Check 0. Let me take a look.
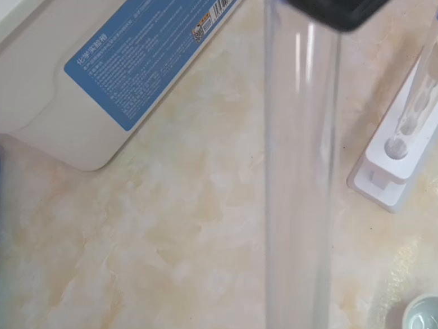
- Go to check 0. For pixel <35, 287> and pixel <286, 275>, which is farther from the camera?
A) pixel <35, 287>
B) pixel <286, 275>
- A)
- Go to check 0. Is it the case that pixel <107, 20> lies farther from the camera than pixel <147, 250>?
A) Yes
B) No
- B)
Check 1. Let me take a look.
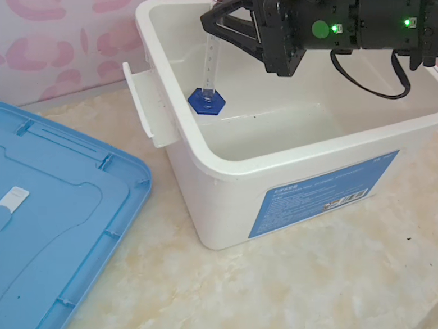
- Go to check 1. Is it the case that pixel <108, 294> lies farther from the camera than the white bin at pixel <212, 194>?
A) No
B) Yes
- B)
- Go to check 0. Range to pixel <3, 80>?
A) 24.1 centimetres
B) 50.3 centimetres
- A)
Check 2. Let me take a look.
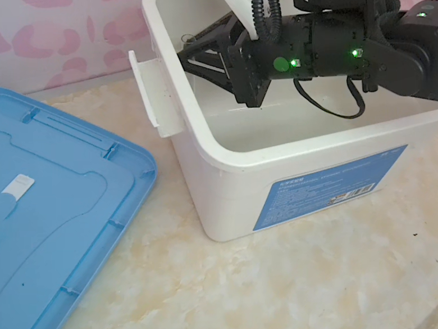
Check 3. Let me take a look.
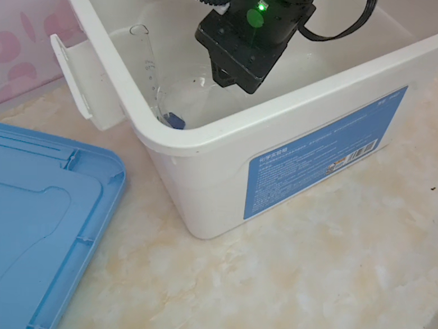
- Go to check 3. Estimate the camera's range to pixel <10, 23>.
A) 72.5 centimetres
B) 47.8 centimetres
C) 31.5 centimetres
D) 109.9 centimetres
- B)
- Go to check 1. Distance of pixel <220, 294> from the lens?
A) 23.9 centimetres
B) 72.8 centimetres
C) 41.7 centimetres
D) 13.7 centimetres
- C)
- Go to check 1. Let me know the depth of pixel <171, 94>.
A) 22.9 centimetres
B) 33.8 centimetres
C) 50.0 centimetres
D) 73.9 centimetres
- B)
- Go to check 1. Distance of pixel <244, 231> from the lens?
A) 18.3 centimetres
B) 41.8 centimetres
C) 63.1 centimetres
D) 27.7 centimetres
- B)
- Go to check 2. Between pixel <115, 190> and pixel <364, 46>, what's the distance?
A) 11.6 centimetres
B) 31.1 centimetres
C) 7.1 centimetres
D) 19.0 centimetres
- B)
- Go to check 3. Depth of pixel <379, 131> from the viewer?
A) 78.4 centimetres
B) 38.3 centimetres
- B)
